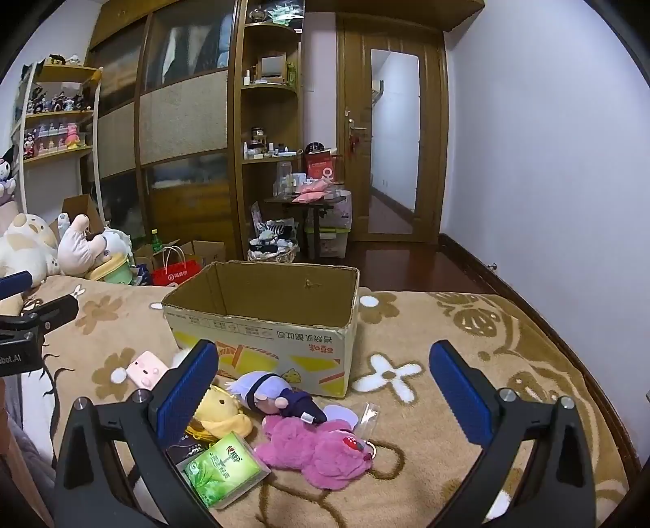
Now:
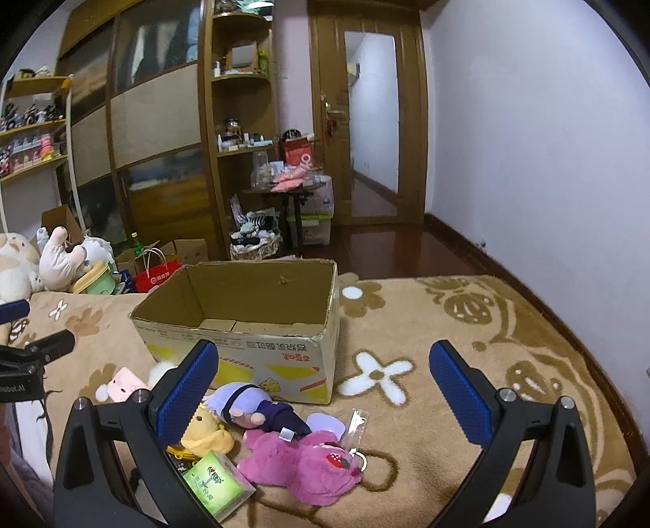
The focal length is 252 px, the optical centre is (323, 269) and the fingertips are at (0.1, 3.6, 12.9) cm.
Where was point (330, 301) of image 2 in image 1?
[354, 302]
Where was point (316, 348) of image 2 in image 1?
[341, 341]
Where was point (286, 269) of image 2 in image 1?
[310, 273]
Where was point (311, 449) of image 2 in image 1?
[327, 434]
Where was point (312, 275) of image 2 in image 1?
[335, 280]
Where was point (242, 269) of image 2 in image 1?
[269, 269]
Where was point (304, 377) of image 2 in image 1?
[325, 369]
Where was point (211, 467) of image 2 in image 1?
[230, 446]
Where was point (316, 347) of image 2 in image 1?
[341, 340]
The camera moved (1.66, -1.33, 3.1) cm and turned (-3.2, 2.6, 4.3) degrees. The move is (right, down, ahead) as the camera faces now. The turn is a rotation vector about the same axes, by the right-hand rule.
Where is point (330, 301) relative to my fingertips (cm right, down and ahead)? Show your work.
Match in image 1: (354, 302)
Lens distortion: small
Without the rotation = (354, 302) rotated by (3.2, -2.6, -4.3) degrees = (344, 286)
Parallax in y = 286 − 301 = -15 px
Pixels from centre = 286 − 269 = 17 px
Depth = (focal length × move down − pixels from centre × move ahead) ÷ parallax = (252 × (-1.33) − 17 × 3.1) ÷ (-15) = (-335.16 − 52.7) ÷ (-15) = -387.86 ÷ (-15) = 25.9 cm
Right of the camera = (x − centre x) × depth ÷ focal length = (330 − 323) × 25.9 ÷ 252 = 0.7 cm
Down from the camera = (y − centre y) × depth ÷ focal length = (301 − 269) × 25.9 ÷ 252 = 3.3 cm
Offset = (right, down, depth) − fingertips = (0.7, 3.3, 25.9) − (0.1, 3.6, 12.9) = (0.6, -0.3, 13.0) cm
Is that point where the fingertips would close? no
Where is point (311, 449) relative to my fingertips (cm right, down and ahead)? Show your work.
Match in image 1: (327, 434)
Lens distortion: too large to triangulate
Estimated depth ≈ 17.6 cm
Right of the camera ≈ -1.1 cm
Down from the camera ≈ 15.5 cm
Offset = (right, down, depth) − fingertips = (-1.1, 15.5, 17.6) − (0.1, 3.6, 12.9) = (-1.2, 11.9, 4.7) cm
Is that point where the fingertips would close? no
